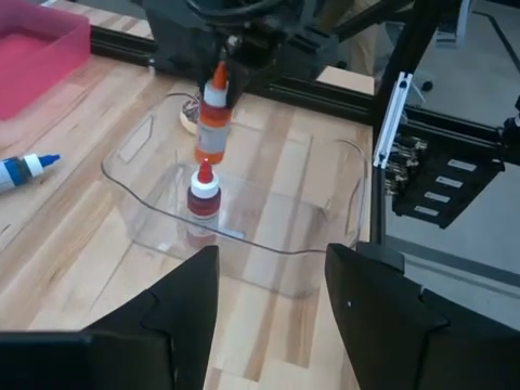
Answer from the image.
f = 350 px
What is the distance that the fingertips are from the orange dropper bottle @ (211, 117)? I'd put it at 0.267 m.
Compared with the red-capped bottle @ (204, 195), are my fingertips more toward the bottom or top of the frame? The fingertips are nearer the bottom of the frame than the red-capped bottle @ (204, 195).
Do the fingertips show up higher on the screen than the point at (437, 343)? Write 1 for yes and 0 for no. 1.
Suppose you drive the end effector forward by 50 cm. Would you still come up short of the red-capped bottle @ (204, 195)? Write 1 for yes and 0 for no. 0
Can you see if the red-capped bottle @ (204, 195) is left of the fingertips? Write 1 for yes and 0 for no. 1
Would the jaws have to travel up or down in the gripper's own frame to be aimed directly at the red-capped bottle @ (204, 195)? It's down in the gripper's frame.
